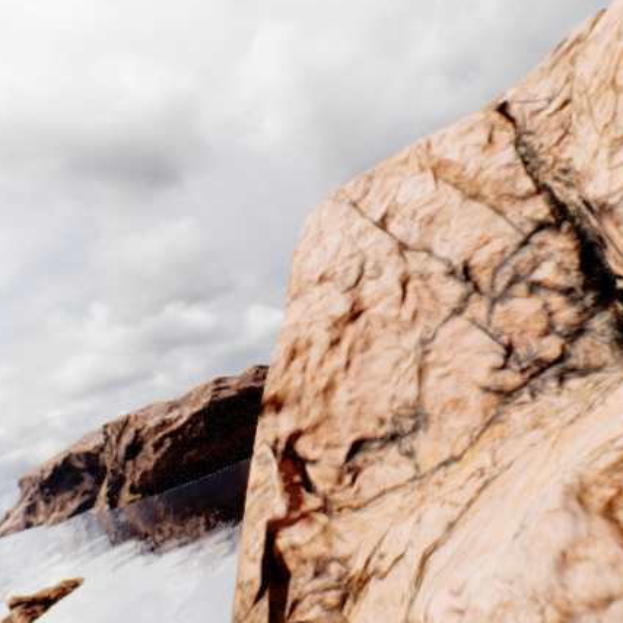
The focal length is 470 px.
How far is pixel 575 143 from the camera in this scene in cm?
2377

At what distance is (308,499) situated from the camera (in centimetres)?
3355

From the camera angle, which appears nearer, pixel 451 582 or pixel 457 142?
pixel 451 582

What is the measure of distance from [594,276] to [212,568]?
3554 centimetres

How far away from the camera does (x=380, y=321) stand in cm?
3749

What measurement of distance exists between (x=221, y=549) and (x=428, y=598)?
3132 cm

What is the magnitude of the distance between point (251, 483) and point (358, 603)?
13732mm

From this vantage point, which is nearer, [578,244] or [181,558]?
[578,244]

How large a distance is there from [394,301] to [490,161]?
12615 mm

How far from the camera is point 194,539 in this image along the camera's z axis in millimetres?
49621

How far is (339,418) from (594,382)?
17.6m

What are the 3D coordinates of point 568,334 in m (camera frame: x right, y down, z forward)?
(15.58, 1.28, 28.26)

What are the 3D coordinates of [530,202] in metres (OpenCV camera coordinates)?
(14.57, -7.38, 30.29)

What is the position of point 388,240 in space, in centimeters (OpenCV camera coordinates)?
(666, -626, 3934)

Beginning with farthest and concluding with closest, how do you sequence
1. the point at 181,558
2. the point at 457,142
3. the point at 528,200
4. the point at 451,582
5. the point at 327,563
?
the point at 181,558 → the point at 457,142 → the point at 528,200 → the point at 327,563 → the point at 451,582

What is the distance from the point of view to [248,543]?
30830 millimetres

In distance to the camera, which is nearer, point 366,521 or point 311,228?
point 366,521

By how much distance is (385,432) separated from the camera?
3453 cm

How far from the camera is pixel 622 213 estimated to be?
62.6 feet

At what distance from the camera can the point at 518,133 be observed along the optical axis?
31.3 meters

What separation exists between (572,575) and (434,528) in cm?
1043

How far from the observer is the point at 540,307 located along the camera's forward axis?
29607 mm

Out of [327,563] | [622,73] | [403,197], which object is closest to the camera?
[622,73]
